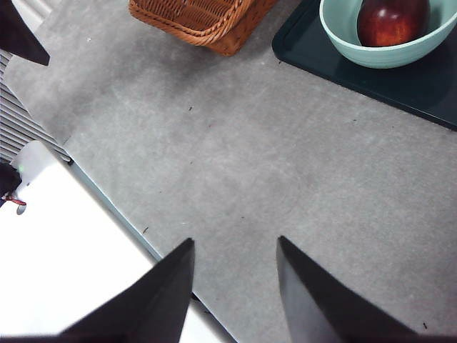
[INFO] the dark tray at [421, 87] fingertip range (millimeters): 264
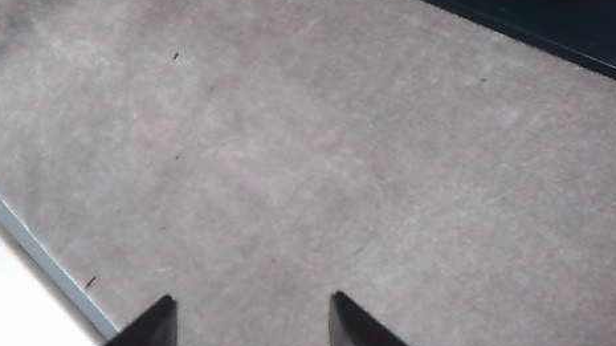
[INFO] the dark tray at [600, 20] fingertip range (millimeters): 264
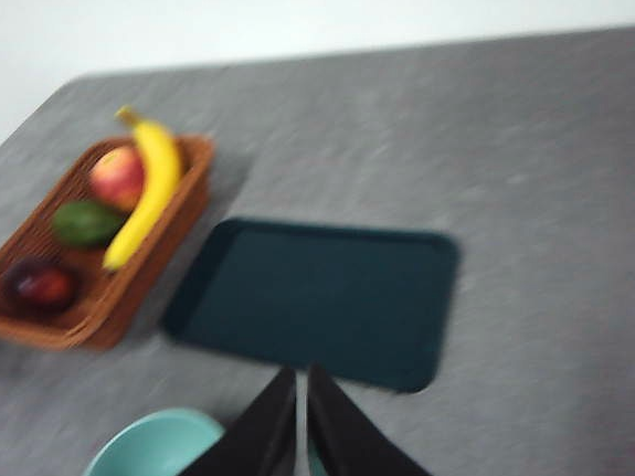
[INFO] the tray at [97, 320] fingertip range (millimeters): 365
